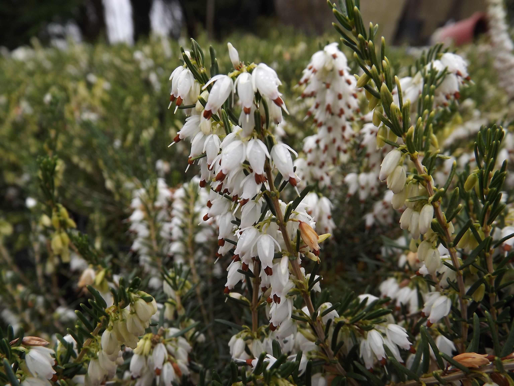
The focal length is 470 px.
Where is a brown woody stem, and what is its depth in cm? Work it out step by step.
Position in the image: (300, 275)
Edges: (266, 161), (351, 382)
Size in the image = sqrt((351 - 266)^2 + (382 - 161)^2) = 237 px
Physical size ≈ 3.7 cm
Distance from the camera = focal length * physical size / size in the image = 470 * 3.7 / 237 = 7.3 cm
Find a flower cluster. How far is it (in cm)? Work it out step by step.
Position in the image: (328, 113)
Edges: (320, 185), (334, 42)
Size in the image = sqrt((334 - 320)^2 + (185 - 42)^2) = 144 px
Physical size ≈ 3.5 cm
Distance from the camera = focal length * physical size / size in the image = 470 * 3.5 / 144 = 11.4 cm
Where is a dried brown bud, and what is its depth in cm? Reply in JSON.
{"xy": [31, 341], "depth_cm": 7.5}
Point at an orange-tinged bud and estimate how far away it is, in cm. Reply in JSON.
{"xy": [472, 359], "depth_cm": 6.9}
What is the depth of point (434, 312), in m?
0.078
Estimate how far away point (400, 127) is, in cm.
7.3
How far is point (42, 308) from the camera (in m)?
0.140
